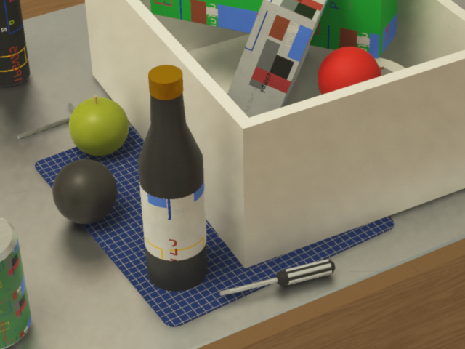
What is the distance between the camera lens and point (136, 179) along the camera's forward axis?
1289 millimetres

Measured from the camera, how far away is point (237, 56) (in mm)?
1478

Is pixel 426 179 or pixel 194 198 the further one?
pixel 426 179

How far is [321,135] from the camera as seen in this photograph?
3.678ft

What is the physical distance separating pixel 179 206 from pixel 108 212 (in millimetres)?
153

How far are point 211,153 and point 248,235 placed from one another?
0.291 ft

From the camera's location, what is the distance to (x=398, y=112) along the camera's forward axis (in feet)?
3.784

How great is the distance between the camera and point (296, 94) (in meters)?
1.409

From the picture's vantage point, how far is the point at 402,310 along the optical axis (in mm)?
2081

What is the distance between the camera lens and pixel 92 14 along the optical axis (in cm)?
138.1

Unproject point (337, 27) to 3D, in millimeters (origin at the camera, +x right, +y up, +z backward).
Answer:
(113, 157, -1270)

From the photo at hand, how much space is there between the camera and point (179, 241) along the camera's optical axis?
3.641ft

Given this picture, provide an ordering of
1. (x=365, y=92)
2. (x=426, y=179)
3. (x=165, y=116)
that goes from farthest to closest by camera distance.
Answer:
(x=426, y=179) → (x=365, y=92) → (x=165, y=116)

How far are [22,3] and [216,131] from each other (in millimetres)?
1934

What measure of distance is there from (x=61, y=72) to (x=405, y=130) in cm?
48.9

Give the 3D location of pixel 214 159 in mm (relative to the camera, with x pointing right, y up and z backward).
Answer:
(-17, 15, -1158)

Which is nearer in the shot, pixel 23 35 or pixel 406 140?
pixel 406 140
